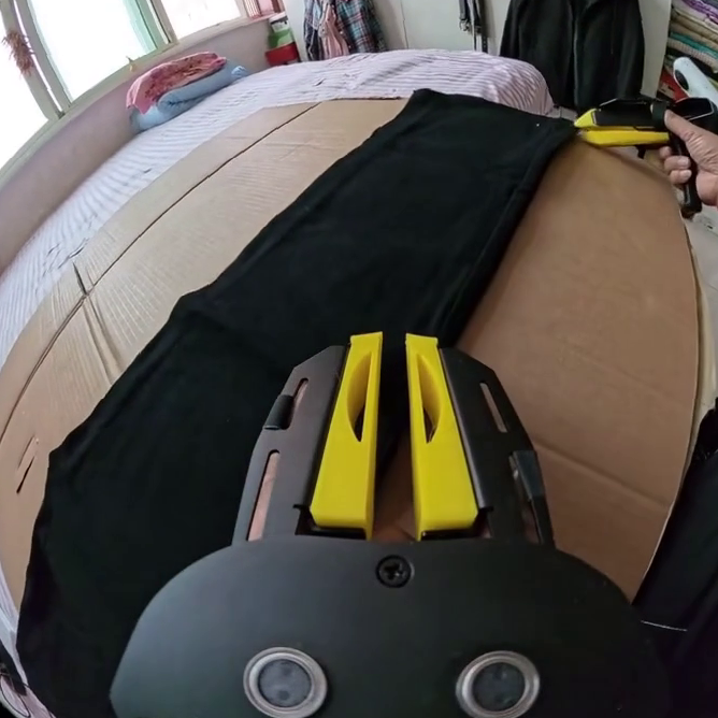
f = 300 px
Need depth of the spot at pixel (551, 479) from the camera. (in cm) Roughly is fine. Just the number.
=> 21
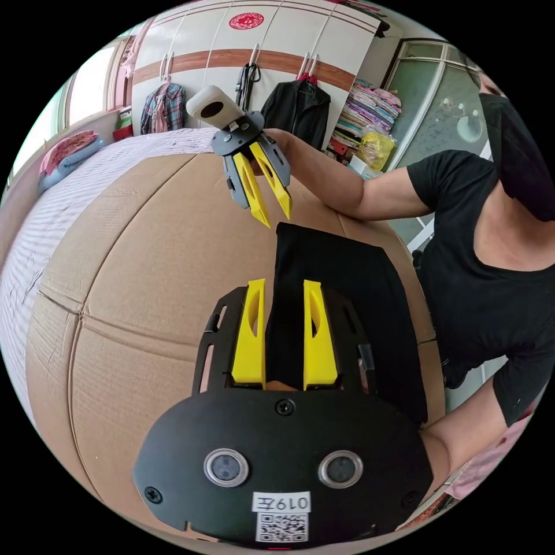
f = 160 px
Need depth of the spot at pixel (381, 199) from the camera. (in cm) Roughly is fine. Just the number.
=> 46
